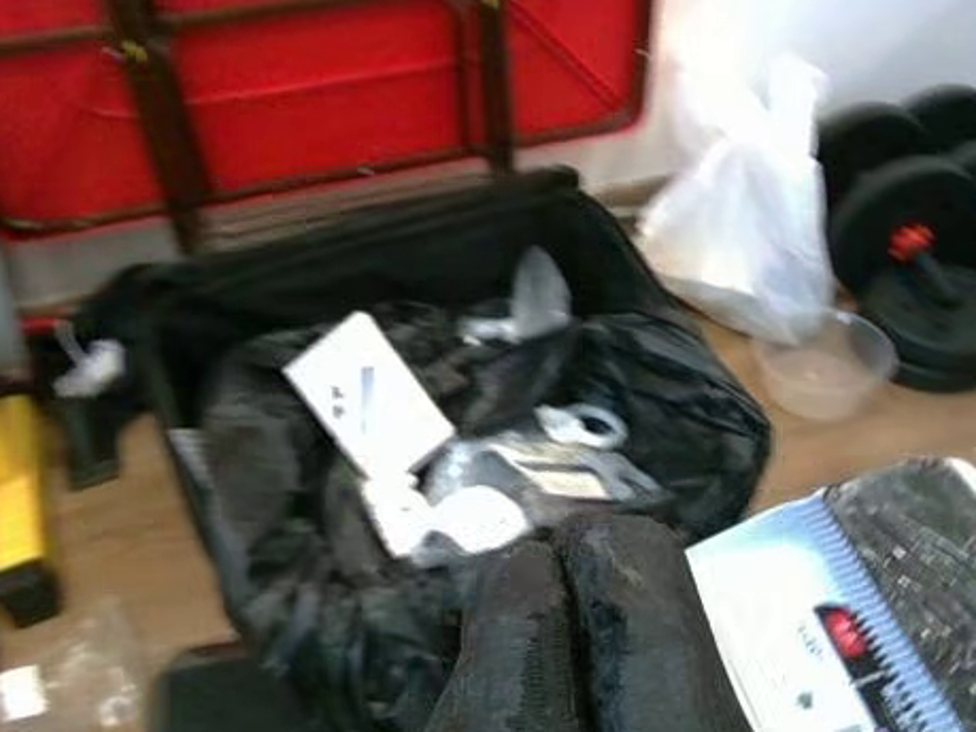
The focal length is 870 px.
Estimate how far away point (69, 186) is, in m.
1.026
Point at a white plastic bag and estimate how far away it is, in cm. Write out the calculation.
Location: (734, 241)
Edges: (728, 71), (739, 328)
Apparent size = √((739 - 728)² + (328 - 71)²) = 257 px
Actual size ≈ 34.5 cm
Depth = focal length · actual size / apparent size = 870 · 34.5 / 257 = 116.8 cm
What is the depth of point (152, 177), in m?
1.049
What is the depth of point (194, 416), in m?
0.785
